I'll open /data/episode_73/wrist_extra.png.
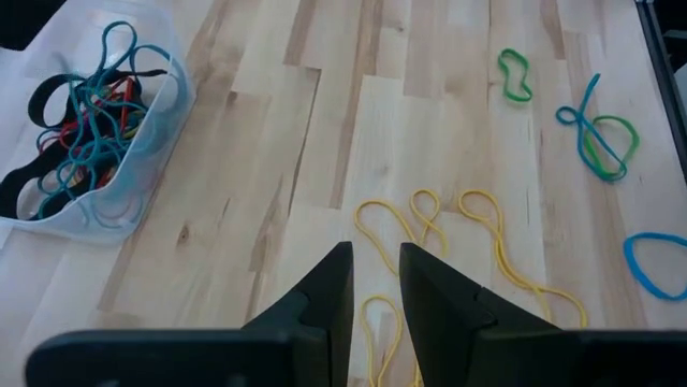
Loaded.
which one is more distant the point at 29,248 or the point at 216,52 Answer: The point at 216,52.
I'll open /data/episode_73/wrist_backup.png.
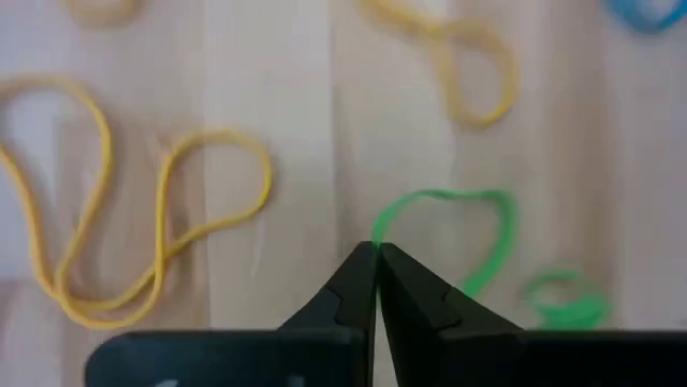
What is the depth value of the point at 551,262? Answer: Around 14.3 centimetres.
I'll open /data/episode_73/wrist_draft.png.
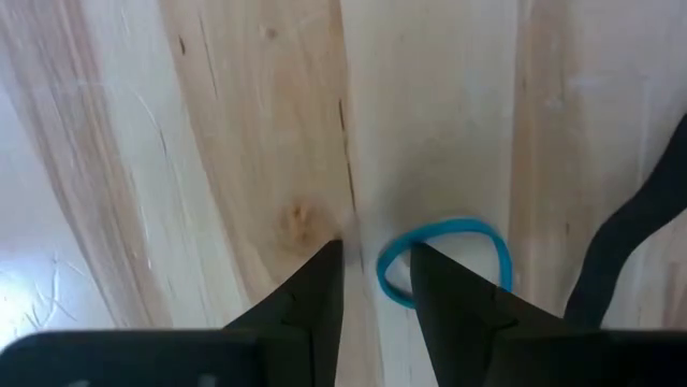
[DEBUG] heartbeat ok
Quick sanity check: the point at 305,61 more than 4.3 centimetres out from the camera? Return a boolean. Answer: True
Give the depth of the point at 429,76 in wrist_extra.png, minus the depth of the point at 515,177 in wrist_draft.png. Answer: 26.9 centimetres.
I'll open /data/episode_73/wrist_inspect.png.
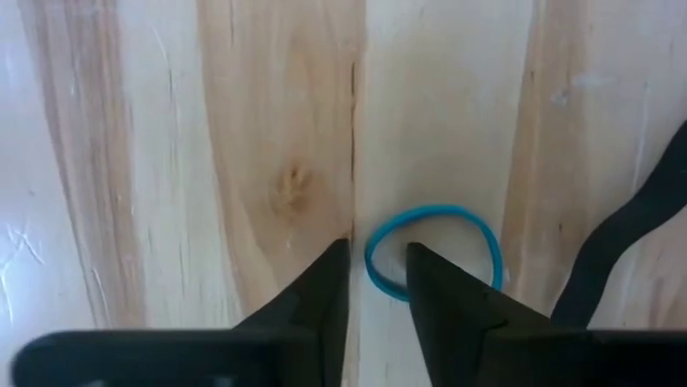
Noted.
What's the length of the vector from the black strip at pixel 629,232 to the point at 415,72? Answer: Around 6.8 centimetres.
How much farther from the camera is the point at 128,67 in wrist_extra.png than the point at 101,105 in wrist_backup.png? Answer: 24.4 centimetres.
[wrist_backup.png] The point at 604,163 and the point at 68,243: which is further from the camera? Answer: The point at 604,163.
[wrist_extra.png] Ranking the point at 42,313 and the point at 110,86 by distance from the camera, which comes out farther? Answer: The point at 110,86.
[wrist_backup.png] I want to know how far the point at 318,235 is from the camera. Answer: Around 12.2 centimetres.
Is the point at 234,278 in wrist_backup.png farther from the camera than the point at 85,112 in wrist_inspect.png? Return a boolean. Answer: True
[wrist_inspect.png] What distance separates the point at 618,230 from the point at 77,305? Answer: Around 15.0 centimetres.
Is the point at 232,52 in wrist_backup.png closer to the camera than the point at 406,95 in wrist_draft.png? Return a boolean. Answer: False
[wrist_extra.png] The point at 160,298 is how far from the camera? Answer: Around 27.1 centimetres.
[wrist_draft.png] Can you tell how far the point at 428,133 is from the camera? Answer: Around 9.2 centimetres.
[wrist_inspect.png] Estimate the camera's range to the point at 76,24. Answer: Around 7.4 centimetres.
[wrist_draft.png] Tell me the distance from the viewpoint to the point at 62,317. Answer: Around 11.0 centimetres.
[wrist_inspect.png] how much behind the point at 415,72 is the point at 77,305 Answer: Around 2.5 centimetres.
